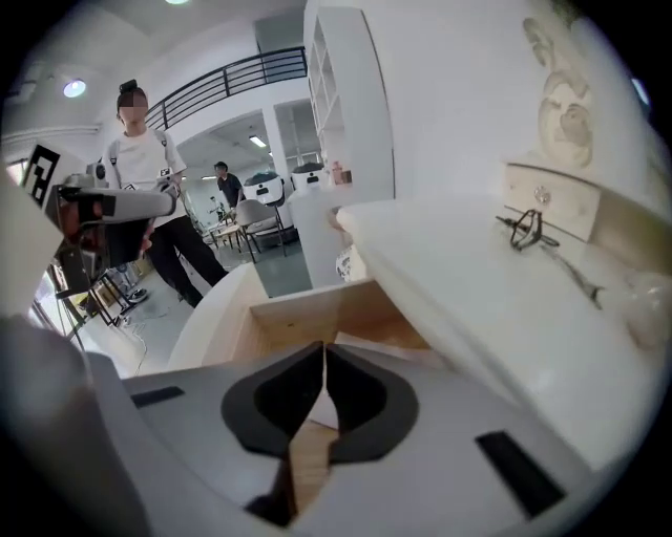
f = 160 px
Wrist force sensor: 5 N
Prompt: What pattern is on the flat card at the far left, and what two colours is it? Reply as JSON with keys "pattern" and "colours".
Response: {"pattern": "square fiducial-style marker", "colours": ["black", "white"]}

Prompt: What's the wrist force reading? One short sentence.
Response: The wrist force sensor reads 5 N.

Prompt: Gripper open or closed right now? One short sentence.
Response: The gripper looks closed or nearly closed, with its two black fingertips almost touching.

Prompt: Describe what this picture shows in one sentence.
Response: A wrist-camera view of a gripper over an open wooden drawer in a white piece of furniture, with people and chairs in a bright room behind.

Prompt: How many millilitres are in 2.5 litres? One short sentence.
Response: There are 2500 millilitres in 2.5 litres.

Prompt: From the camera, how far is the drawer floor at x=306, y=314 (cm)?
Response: Approx. 19.9 cm

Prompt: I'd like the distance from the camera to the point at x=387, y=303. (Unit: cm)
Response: Approx. 20.7 cm

